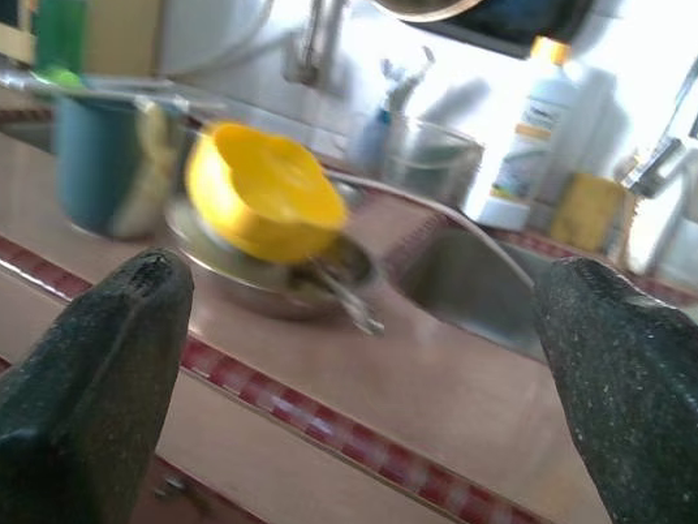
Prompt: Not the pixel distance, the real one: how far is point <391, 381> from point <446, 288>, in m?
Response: 0.407 metres

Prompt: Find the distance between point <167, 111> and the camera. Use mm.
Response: 325 millimetres

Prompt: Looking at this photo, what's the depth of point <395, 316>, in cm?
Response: 36.2 centimetres

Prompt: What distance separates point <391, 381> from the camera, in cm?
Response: 28.8 centimetres

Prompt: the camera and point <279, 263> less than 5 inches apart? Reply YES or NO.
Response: NO

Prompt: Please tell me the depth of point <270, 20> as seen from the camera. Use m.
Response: 0.780 metres

